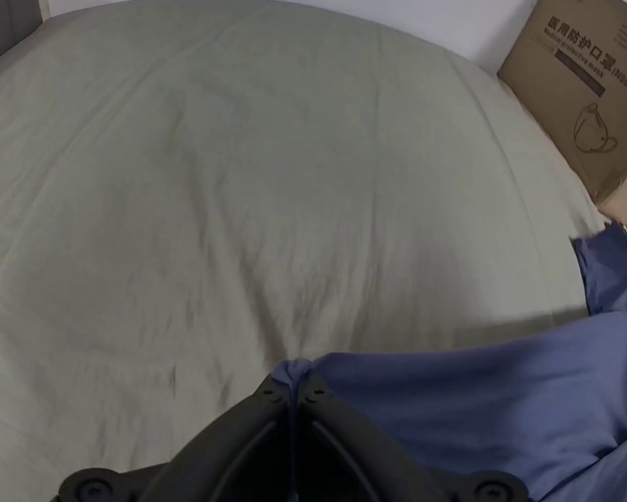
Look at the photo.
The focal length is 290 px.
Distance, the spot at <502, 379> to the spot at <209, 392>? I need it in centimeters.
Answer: around 19.8 cm
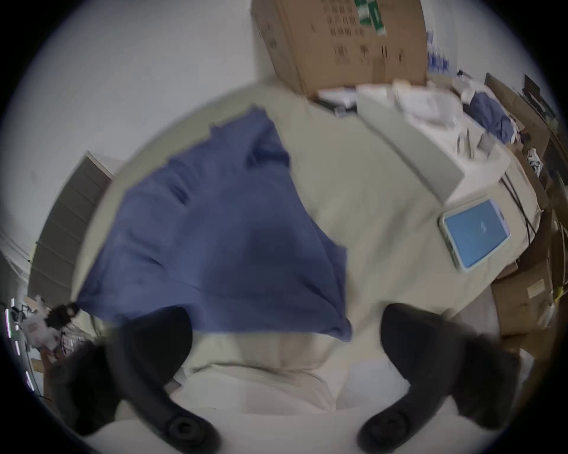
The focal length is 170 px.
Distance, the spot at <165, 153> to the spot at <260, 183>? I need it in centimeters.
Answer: around 49.1 cm
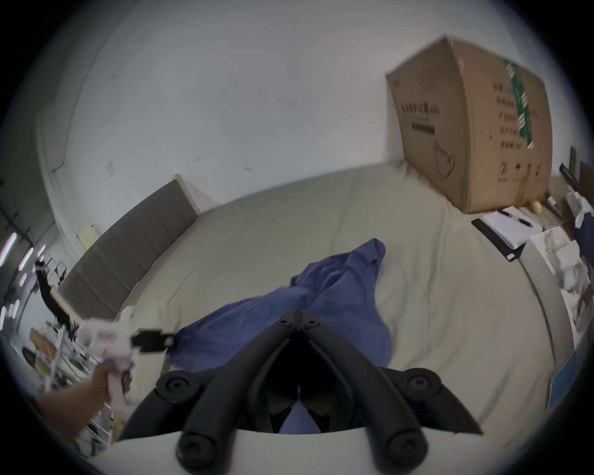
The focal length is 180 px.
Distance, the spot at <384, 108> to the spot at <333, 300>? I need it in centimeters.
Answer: around 96.1 cm
